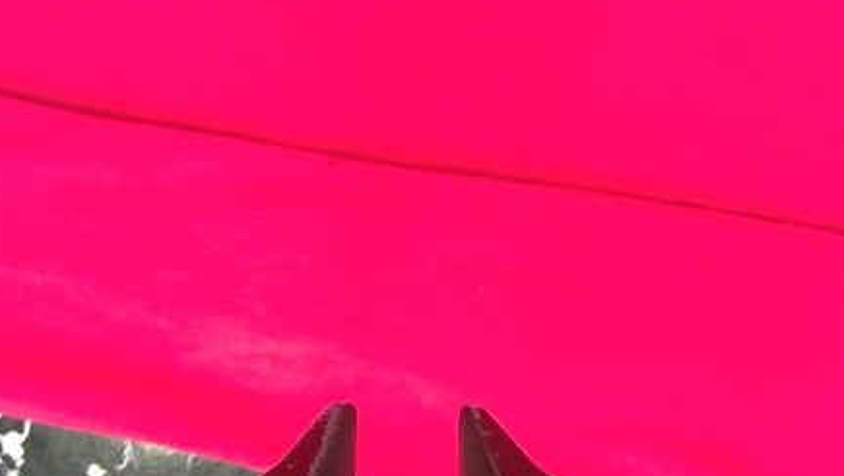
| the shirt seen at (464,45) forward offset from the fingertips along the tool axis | 11.8cm. |
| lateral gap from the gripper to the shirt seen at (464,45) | Right by 1.7cm. |
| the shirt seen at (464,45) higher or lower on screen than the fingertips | Higher. |
